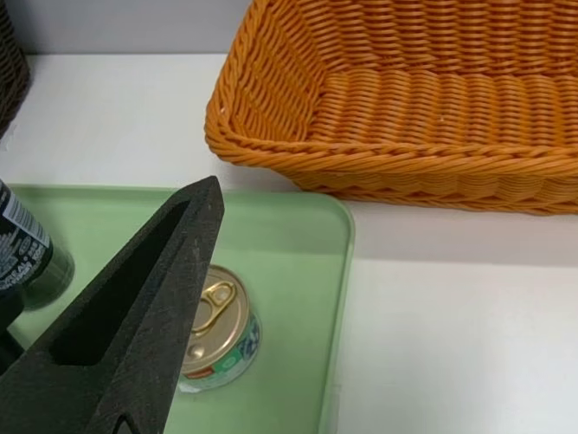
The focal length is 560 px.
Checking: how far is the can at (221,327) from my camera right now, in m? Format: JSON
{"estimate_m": 0.318}
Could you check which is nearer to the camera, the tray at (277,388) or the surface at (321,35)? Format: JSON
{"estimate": "tray at (277,388)"}
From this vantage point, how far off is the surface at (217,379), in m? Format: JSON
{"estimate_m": 0.324}
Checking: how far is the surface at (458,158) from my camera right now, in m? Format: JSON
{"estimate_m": 0.283}
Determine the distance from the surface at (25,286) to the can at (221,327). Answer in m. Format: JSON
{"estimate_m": 0.139}
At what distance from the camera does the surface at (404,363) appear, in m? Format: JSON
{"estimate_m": 0.317}
